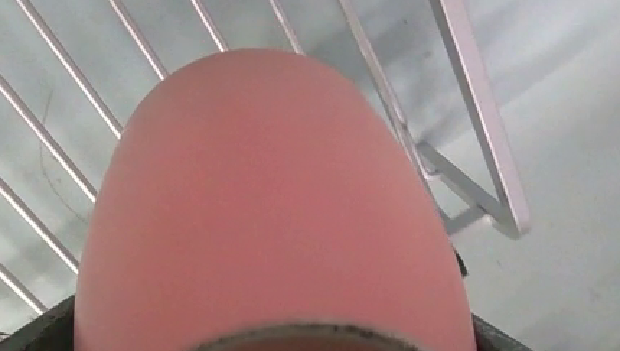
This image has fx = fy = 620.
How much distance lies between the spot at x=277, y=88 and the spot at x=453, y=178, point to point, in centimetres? 18.2 centimetres
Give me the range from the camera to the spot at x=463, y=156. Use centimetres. 33.3 centimetres
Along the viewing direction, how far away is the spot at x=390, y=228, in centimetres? 9.8 centimetres
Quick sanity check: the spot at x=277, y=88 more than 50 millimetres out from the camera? Yep
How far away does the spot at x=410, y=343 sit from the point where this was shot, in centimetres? 8.4 centimetres
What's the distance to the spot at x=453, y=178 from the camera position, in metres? 0.288 metres
